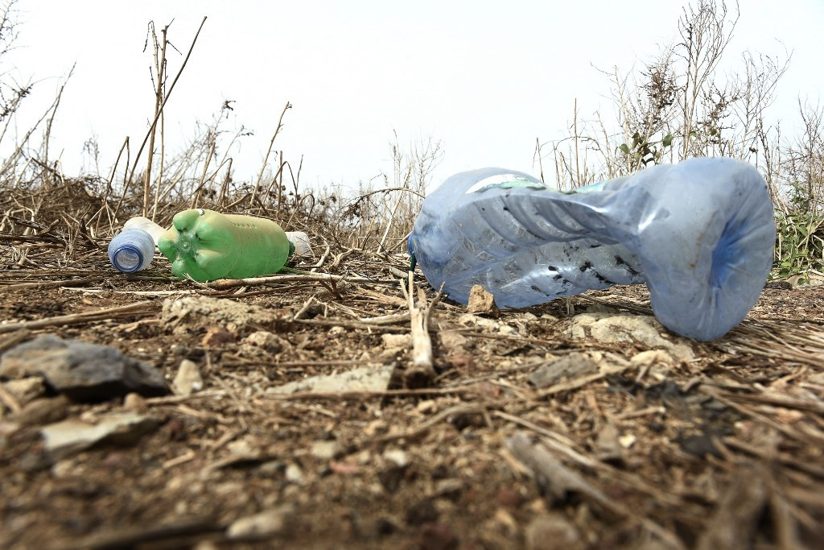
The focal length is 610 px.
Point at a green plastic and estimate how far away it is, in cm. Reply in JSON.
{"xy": [224, 245], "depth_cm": 59.2}
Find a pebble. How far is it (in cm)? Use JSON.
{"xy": [95, 433], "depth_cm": 25.8}
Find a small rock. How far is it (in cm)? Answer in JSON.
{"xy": [342, 381], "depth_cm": 33.3}
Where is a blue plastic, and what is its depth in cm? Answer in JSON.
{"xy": [607, 240], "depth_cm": 47.8}
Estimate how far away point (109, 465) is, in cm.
24.6
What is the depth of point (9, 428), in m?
0.260
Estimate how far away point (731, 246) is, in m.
0.434
